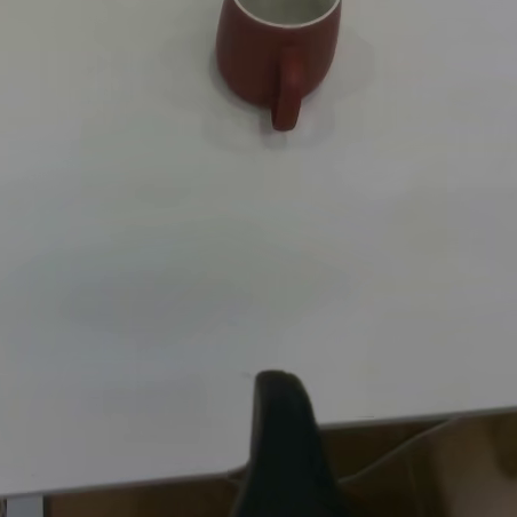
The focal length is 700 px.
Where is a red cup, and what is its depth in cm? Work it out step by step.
Position in the image: (278, 41)
Edge pixels: (216, 54), (334, 54)
Apparent span = 334 - 216 = 118 px
Physical span ~ 9.2 cm
Depth = focal length * physical span / apparent span = 700 * 9.2 / 118 = 54.6 cm
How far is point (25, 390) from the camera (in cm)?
47.7
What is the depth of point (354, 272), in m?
0.508
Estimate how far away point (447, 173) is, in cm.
54.0
